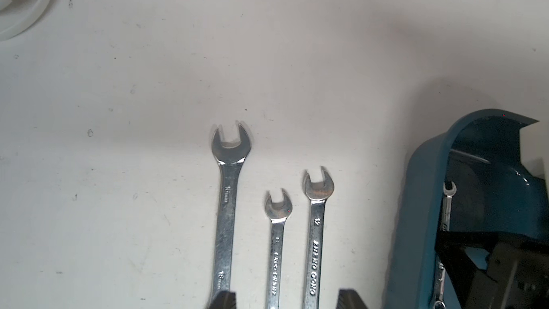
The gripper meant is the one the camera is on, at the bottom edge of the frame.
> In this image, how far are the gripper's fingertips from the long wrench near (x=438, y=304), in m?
0.182 meters
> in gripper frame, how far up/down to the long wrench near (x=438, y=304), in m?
0.114 meters down
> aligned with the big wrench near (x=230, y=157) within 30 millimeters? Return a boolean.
False
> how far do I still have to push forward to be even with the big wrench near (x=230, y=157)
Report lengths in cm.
14.0 centimeters
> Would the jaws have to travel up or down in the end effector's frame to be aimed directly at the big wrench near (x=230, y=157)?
Down
